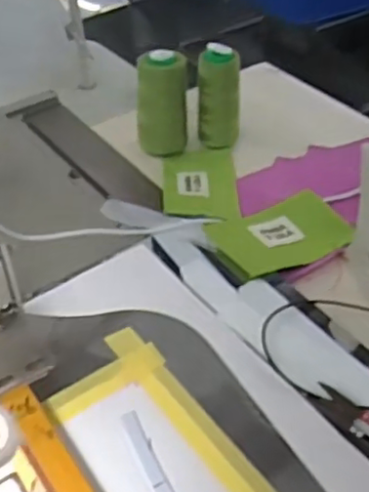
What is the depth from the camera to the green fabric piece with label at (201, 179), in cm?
71.4
